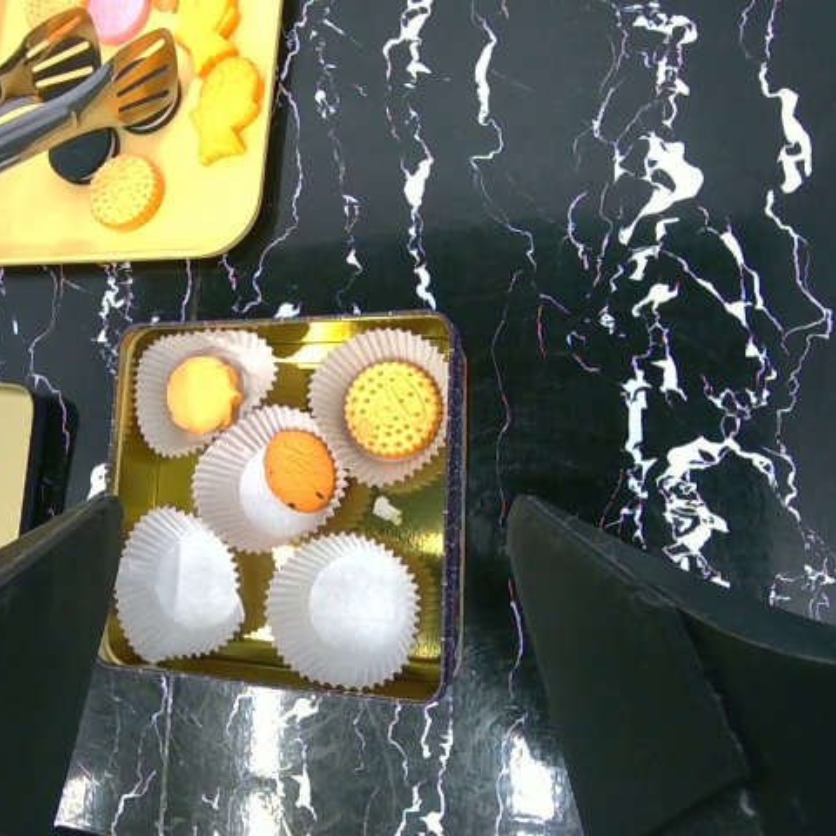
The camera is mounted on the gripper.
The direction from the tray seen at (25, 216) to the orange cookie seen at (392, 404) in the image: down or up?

Down

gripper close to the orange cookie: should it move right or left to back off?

Left

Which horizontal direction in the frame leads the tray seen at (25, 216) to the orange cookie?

Right

